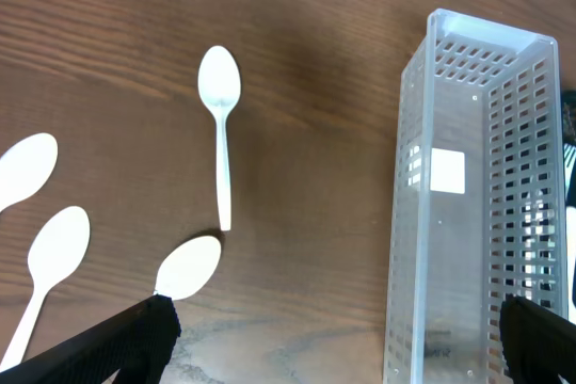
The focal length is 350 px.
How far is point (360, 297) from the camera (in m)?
0.328
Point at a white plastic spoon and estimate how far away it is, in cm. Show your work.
Position in the image: (22, 170)
Opposite edges: (0, 158), (33, 192)
Apparent size = √((33 - 0)² + (192 - 158)²) = 47 px
True size ≈ 3.8 cm
Depth = focal length · true size / apparent size = 350 · 3.8 / 47 = 28.3 cm
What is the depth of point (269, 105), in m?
0.337
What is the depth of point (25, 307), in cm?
26.6
